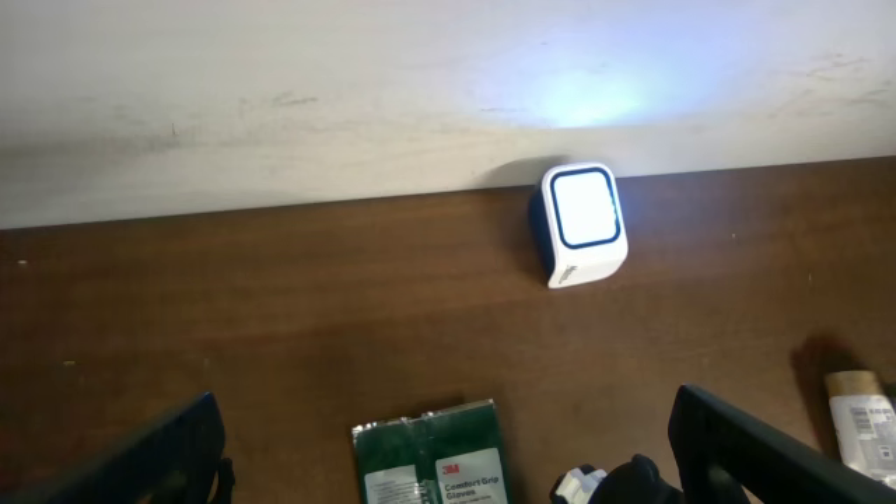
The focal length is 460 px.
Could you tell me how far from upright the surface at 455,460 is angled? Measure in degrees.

Approximately 81 deg

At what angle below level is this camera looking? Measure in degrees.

Approximately 65 deg

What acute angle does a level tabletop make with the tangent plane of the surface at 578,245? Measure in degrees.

Approximately 12 deg

